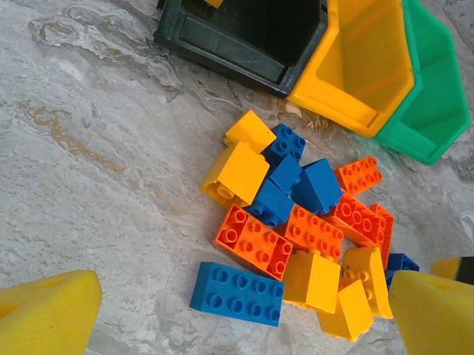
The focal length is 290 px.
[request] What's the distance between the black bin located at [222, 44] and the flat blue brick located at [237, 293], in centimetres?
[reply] 18.3 cm.
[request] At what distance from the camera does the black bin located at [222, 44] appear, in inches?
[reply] 8.7 in.
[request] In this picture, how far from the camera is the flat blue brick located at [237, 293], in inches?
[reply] 7.8 in.
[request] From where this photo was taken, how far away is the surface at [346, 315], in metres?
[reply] 0.231 m.
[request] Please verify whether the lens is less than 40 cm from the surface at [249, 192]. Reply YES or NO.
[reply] YES.
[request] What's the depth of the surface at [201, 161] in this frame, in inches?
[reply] 9.1 in.
